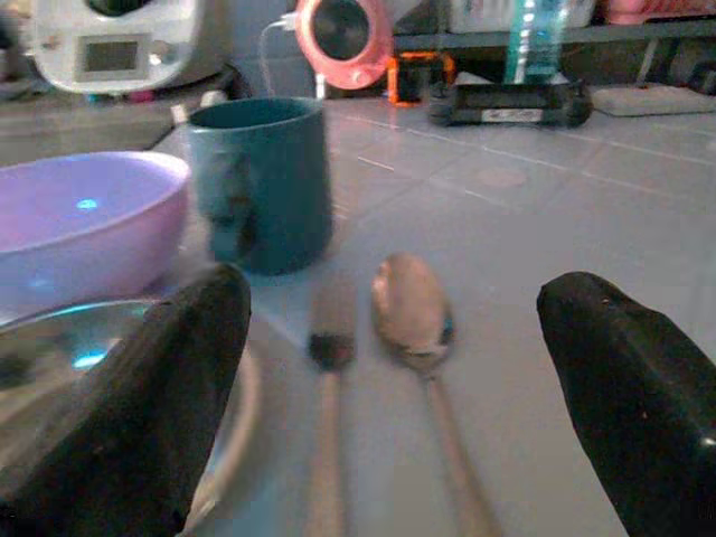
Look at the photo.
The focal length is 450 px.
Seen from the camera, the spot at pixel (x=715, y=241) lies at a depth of 0.294 m.
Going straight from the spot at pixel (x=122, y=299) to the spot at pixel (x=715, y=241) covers 0.357 m.
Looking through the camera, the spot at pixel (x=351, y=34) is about 0.637 m away.
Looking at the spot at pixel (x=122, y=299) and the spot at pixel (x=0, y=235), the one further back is the spot at pixel (x=0, y=235).
